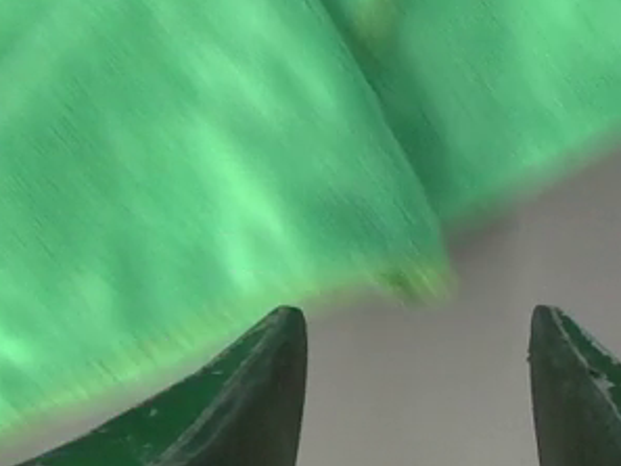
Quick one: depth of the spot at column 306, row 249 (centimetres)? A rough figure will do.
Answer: 21
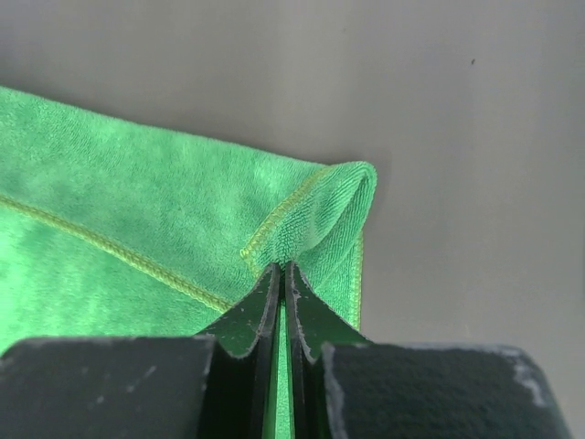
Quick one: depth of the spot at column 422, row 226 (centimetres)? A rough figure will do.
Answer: 20
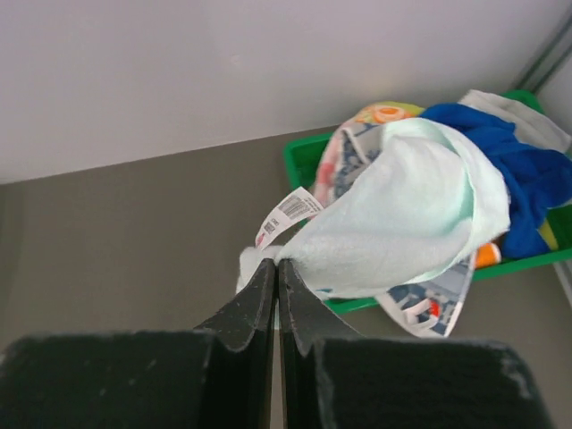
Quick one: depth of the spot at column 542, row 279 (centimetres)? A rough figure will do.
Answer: 47
